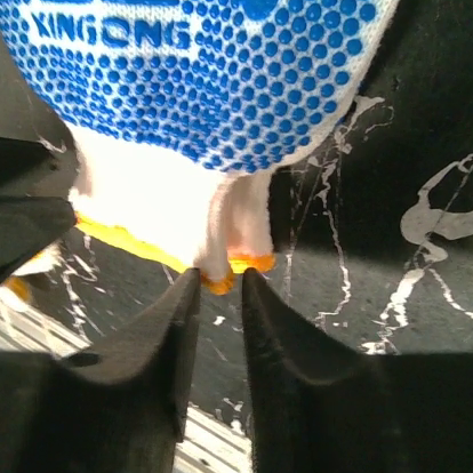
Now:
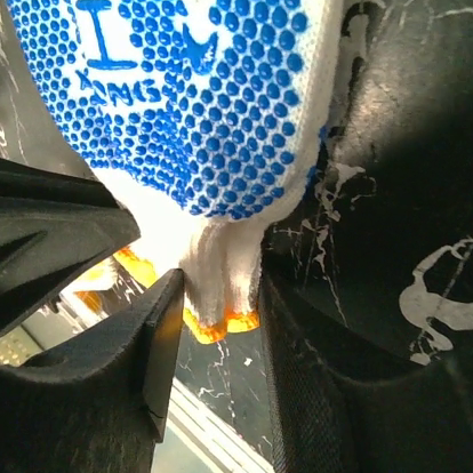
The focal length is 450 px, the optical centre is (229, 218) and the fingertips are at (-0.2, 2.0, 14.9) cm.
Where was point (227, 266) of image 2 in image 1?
[234, 218]
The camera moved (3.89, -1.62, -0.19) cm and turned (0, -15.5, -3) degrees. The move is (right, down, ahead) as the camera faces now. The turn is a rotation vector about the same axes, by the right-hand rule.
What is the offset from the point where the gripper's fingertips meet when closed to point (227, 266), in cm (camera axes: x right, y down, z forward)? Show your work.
Same point in image 1: (234, 218)
Lens distortion: small
Without the rotation = (234, 218) rotated by (0, 15.5, 3) degrees = (359, 222)
Disparity in x = 359 - 227 = 132 px
Pixels from centre = 359 - 229 = 130 px
Depth = (focal length * move right - pixels from centre * move ahead) / disparity = (450 * 3.89 - 130 * (-0.19)) / 132 = (1750.5 - (-24.7)) / 132 = 1775.2 / 132 = 13.4 cm
Right of the camera = (x - centre x) * depth / focal length = (227 - 229) * 13.4 / 450 = -0.1 cm
Down from the camera = (y - centre y) * depth / focal length = (266 - 218) * 13.4 / 450 = 1.4 cm
From the fingertips = (right, down, depth) - fingertips = (-0.1, 1.4, 13.4) - (-0.2, 2.0, 14.9) = (0.1, -0.6, -1.5) cm
Between the fingers? maybe
